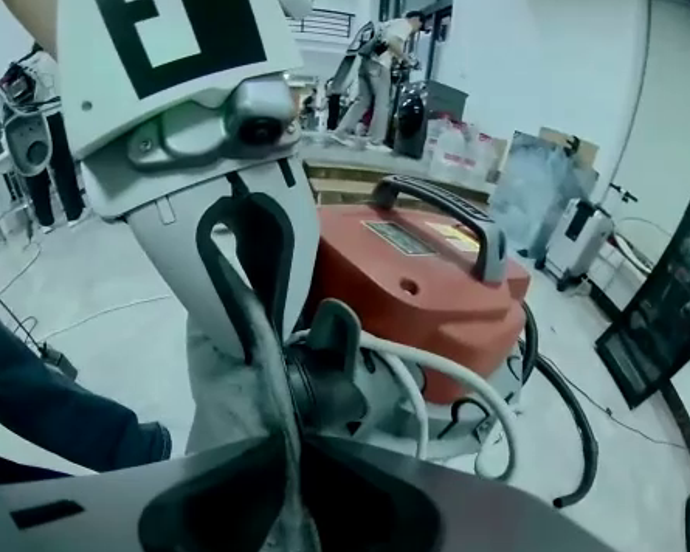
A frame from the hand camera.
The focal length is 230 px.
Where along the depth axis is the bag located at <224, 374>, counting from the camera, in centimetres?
11.5 centimetres

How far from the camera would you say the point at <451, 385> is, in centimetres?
14.7 centimetres

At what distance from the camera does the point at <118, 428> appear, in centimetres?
19.8 centimetres

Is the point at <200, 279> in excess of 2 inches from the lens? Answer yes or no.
yes

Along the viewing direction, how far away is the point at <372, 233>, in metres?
0.193 metres

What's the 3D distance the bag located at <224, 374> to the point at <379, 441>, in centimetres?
11.6 centimetres

